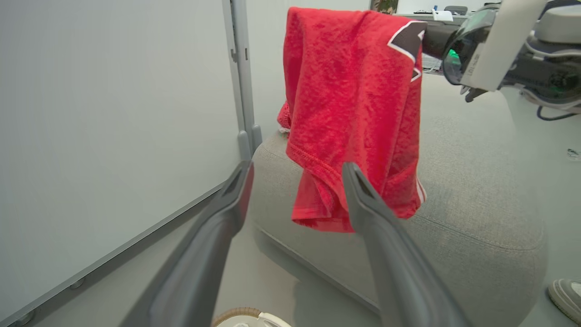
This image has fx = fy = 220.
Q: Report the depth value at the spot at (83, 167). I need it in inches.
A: 17.7 in
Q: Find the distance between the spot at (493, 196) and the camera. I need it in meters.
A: 0.335 m
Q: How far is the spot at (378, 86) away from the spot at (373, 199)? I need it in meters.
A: 0.139 m
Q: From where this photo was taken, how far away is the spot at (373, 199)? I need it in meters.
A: 0.085 m
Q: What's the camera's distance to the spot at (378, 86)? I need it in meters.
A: 0.192 m
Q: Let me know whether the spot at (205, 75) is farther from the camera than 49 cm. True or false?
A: true
